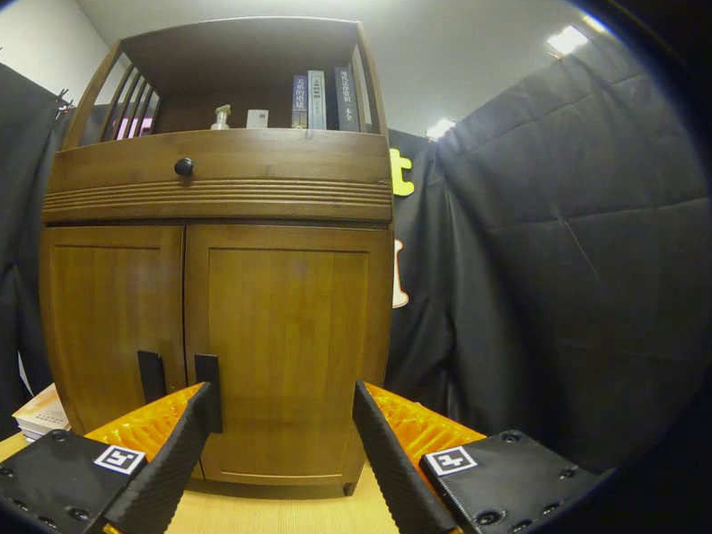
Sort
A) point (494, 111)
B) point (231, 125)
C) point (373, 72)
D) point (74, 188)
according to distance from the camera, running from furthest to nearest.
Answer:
1. point (494, 111)
2. point (231, 125)
3. point (373, 72)
4. point (74, 188)

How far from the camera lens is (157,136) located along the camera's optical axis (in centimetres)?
31.0

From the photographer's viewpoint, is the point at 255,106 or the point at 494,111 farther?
the point at 494,111

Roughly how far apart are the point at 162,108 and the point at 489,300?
125.2cm

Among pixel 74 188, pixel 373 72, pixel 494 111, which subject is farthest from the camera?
pixel 494 111

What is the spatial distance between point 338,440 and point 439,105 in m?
1.618

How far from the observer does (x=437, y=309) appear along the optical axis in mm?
1128

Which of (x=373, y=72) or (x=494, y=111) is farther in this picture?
(x=494, y=111)

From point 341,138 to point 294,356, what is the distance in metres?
0.349

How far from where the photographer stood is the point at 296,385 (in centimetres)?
35.8

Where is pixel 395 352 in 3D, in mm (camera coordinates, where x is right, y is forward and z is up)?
(170, 1104, -380)

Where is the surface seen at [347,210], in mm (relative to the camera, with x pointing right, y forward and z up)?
(-10, 370, 83)

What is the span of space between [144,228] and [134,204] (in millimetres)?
45

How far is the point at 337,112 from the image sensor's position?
0.513 m

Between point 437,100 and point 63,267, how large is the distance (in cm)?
166.7

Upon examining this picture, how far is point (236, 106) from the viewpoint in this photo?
67.3 cm

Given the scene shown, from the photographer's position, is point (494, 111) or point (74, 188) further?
point (494, 111)

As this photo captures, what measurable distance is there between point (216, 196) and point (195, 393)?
0.298 m

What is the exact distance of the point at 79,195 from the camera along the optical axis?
26.9 centimetres

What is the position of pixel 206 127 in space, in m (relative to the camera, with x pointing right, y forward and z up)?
(-0.388, 0.637, 0.447)

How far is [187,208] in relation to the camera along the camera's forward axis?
1.053 feet

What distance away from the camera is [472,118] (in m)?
0.984

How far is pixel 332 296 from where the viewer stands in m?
0.366
